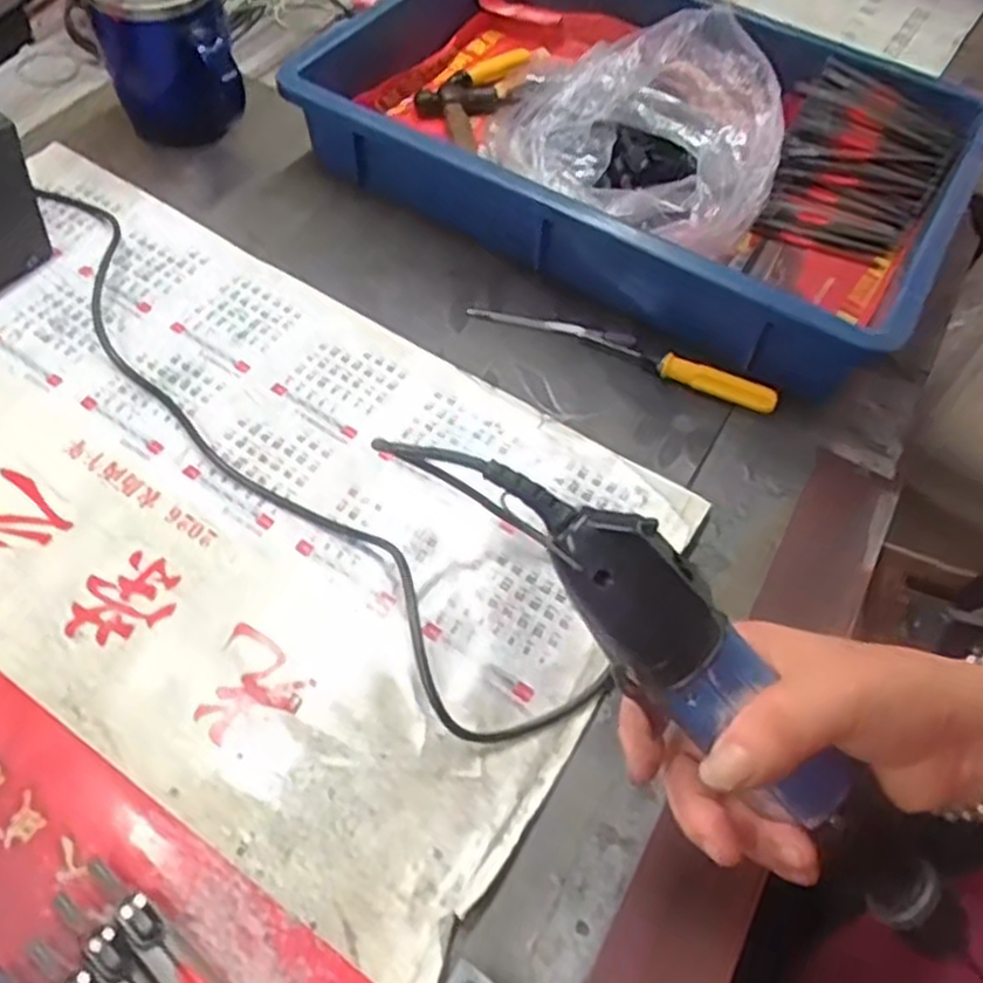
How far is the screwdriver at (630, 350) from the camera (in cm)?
53.3
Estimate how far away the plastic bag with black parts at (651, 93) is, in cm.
59.5
